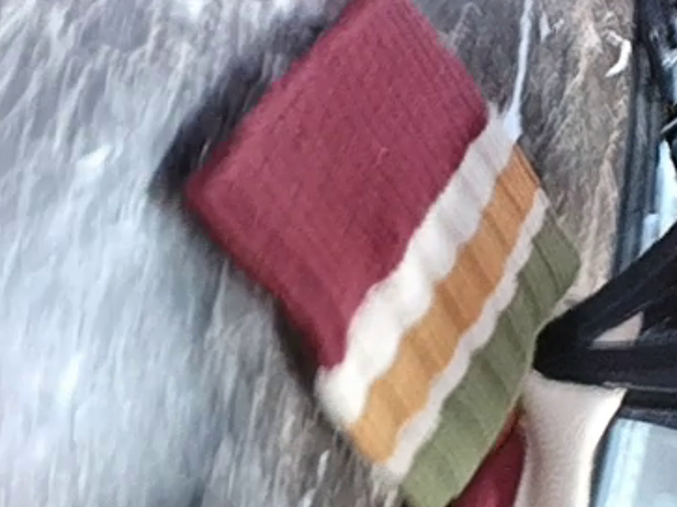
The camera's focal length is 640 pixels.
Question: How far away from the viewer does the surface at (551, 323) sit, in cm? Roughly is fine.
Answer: Estimated at 17 cm.

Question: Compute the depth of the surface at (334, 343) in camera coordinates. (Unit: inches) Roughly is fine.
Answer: Somewhere near 4 in.

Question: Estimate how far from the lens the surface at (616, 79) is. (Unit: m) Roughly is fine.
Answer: Approximately 0.29 m.

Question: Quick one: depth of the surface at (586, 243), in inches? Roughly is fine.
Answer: Roughly 9 in.

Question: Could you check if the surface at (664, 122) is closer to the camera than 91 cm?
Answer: Yes

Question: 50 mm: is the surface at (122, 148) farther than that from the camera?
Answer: Yes

